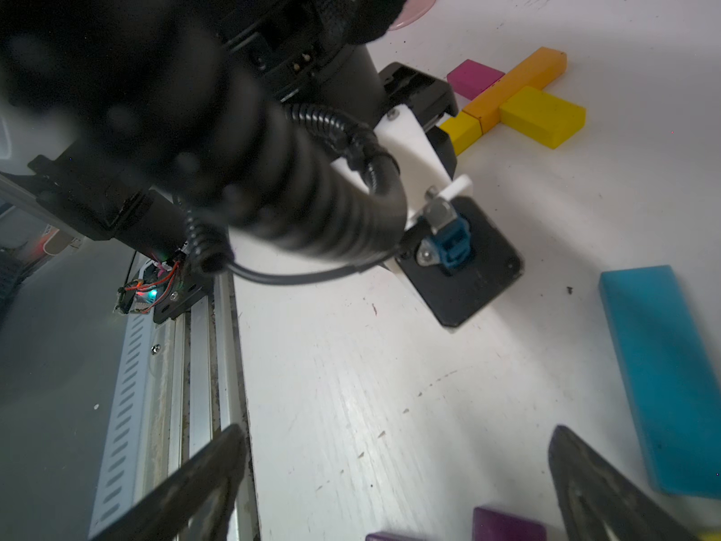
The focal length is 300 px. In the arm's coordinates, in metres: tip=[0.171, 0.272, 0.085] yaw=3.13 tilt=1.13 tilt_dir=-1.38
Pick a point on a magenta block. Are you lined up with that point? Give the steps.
Magenta block: pixel (488, 523)
Where the gripper would land if lowered straight down: (451, 466)
Error right in the picture ≈ 0.015 m
Error up in the picture ≈ -0.021 m
Picture right, in the arm's axes = (cos(yaw), sin(yaw)) = (cos(3.13), sin(3.13)) = (-1.000, 0.012)
Picture up, in the arm's axes = (-sin(yaw), cos(yaw)) = (-0.012, -1.000)
Move = error right × picture right + error up × picture up = 0.015 × (-1.000, 0.012) + (-0.021) × (-0.012, -1.000) = (-0.015, 0.021) m
New position = tip + move = (0.171, 0.272) + (-0.015, 0.021) = (0.156, 0.293) m
Length of the move = √((-0.015)² + 0.021²) = 0.026 m
Lined up (within 0.02 m)? 0.026 ≥ 0.02, so no
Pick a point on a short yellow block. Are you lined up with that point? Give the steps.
Short yellow block: pixel (545, 117)
Where the gripper would land if lowered straight down: (451, 466)
Error right in the picture ≈ 0.101 m
Error up in the picture ≈ 0.209 m
Picture right, in the arm's axes = (cos(yaw), sin(yaw)) = (cos(3.13), sin(3.13)) = (-1.000, 0.012)
Picture up, in the arm's axes = (-sin(yaw), cos(yaw)) = (-0.012, -1.000)
Move = error right × picture right + error up × picture up = 0.101 × (-1.000, 0.012) + 0.209 × (-0.012, -1.000) = (-0.104, -0.208) m
New position = tip + move = (0.171, 0.272) + (-0.104, -0.208) = (0.067, 0.064) m
Length of the move = √((-0.104)² + (-0.208)²) = 0.233 m
Lined up (within 0.02 m)? 0.233 ≥ 0.02, so no
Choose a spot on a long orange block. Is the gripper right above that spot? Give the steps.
Long orange block: pixel (539, 70)
Where the gripper would land if lowered straight down: (451, 466)
Error right in the picture ≈ 0.111 m
Error up in the picture ≈ 0.268 m
Picture right, in the arm's axes = (cos(yaw), sin(yaw)) = (cos(3.13), sin(3.13)) = (-1.000, 0.012)
Picture up, in the arm's axes = (-sin(yaw), cos(yaw)) = (-0.012, -1.000)
Move = error right × picture right + error up × picture up = 0.111 × (-1.000, 0.012) + 0.268 × (-0.012, -1.000) = (-0.114, -0.267) m
New position = tip + move = (0.171, 0.272) + (-0.114, -0.267) = (0.057, 0.005) m
Length of the move = √((-0.114)² + (-0.267)²) = 0.290 m
Lined up (within 0.02 m)? 0.290 ≥ 0.02, so no
